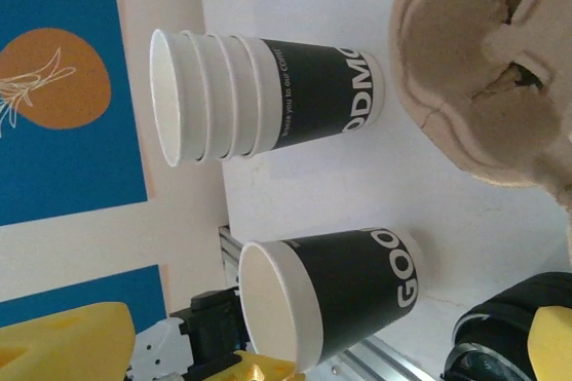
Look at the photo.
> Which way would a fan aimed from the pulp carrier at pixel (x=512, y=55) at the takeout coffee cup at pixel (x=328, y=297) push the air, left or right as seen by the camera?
Left.
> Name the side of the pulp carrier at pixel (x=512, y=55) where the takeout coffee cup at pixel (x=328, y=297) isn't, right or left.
Right.
